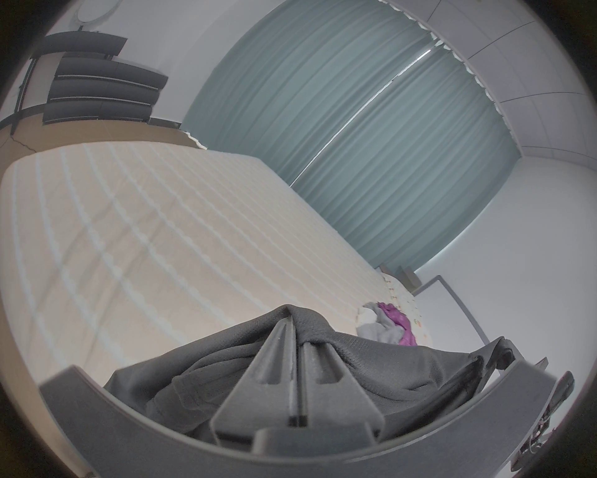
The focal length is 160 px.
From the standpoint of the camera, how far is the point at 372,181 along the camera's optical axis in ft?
4.562

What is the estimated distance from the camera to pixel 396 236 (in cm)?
153.7

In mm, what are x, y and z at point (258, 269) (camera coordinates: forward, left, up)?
(404, 102, -77)

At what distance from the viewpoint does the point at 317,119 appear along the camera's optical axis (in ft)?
4.185

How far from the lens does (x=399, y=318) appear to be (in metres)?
0.563

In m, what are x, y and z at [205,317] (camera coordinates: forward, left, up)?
(0.233, 0.156, -0.132)

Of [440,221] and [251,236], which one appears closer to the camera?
[251,236]

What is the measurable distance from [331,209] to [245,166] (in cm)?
95.6

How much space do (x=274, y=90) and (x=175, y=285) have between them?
72.13 inches

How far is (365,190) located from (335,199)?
300mm

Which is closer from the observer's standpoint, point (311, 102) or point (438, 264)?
point (311, 102)

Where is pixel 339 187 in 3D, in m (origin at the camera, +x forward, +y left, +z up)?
(1.482, -0.394, 0.491)

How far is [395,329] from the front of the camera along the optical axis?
476 millimetres

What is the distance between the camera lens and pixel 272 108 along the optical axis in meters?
1.304

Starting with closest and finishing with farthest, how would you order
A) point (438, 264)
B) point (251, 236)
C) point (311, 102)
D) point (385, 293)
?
1. point (251, 236)
2. point (385, 293)
3. point (311, 102)
4. point (438, 264)

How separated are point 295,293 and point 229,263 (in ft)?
0.649

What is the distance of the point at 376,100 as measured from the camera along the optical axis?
42.97 inches

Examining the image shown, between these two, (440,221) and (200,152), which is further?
(440,221)

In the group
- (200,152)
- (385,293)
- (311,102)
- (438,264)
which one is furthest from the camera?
(438,264)

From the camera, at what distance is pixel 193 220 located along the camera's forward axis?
13.82 inches

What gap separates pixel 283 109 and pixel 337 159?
2.407 ft

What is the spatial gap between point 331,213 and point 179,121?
2.193 meters

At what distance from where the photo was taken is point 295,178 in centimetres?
153.3
